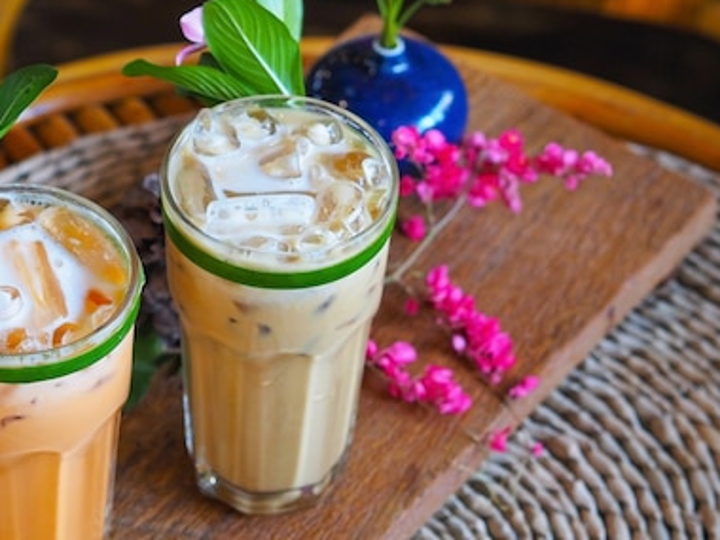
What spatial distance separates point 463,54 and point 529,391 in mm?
359

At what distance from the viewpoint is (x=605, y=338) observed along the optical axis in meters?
1.10

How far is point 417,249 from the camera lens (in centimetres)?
105

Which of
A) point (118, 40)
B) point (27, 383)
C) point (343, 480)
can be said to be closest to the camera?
point (27, 383)

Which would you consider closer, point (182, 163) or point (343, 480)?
point (182, 163)

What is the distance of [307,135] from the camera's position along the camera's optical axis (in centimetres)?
81

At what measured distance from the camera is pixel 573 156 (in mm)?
1048

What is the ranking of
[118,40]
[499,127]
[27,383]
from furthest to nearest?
[118,40], [499,127], [27,383]

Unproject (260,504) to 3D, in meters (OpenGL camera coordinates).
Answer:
(-0.06, -0.13, -0.91)

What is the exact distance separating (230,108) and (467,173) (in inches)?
11.4

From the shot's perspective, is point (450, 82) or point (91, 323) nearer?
point (91, 323)

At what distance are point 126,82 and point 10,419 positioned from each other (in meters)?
0.51

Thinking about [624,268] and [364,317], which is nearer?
[364,317]

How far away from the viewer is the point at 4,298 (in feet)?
2.38

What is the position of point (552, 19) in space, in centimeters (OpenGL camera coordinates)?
(25, 32, -207)

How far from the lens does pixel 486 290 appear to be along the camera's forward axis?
1.03m

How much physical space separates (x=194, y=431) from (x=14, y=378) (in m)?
0.19

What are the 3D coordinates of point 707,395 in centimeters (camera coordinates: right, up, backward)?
(23, -8, -107)

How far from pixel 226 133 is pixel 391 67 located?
0.24 metres

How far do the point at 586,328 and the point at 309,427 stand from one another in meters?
0.23

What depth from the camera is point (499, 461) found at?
40.3 inches

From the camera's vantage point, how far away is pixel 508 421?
0.97 meters

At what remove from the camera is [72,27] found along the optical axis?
2.05 meters
